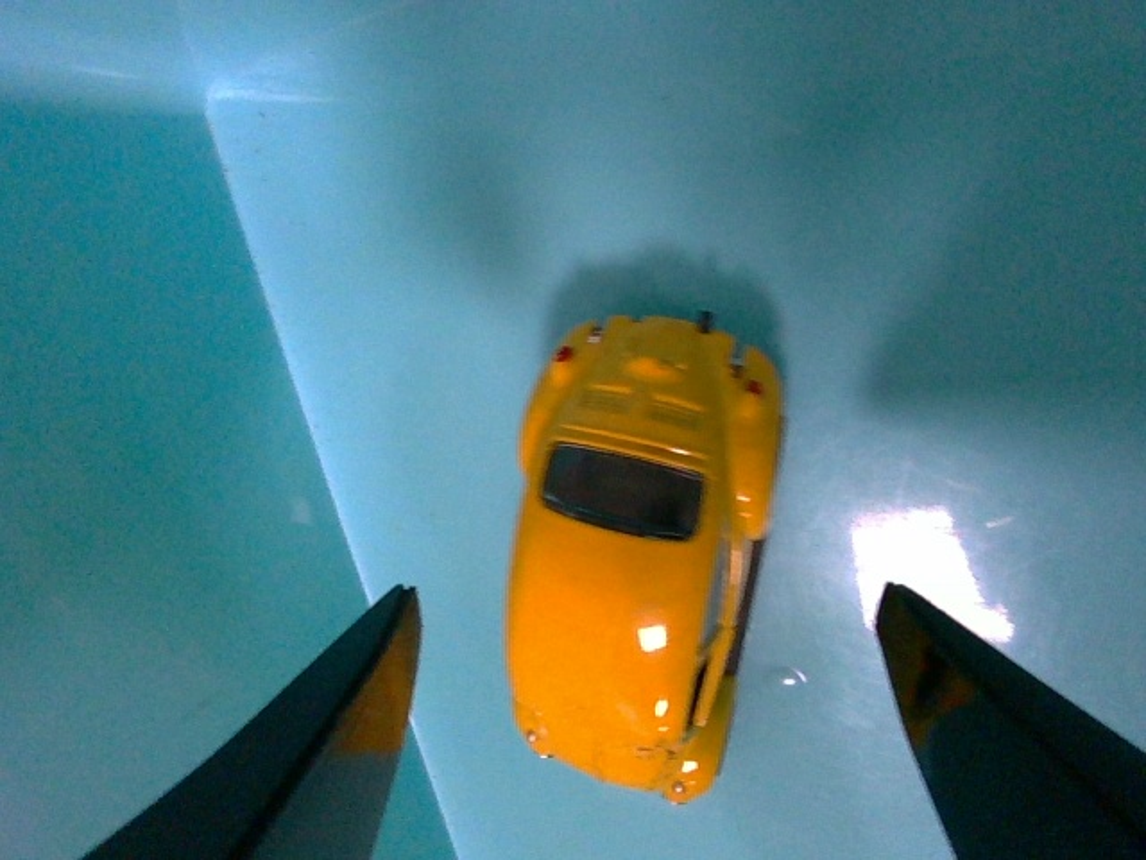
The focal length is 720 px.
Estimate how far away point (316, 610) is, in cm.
19.1
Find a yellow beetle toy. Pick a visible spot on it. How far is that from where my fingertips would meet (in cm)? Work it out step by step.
Where the fingertips would meet: at (635, 591), depth ≈ 10.2 cm
Yellow beetle toy: at (641, 547), depth ≈ 11.3 cm
Ahead = object depth − fingertip depth = 11.3 − 10.2 = 1.1 cm
Right of the fingertips ≈ 0.2 cm
Down from the fingertips ≈ -0.5 cm
Total distance = √(ahead² + right² + down²) = √(1.1² + 0.2² + (-0.5)²) = 1.2 cm
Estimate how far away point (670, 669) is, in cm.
11.3
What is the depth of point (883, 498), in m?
0.134
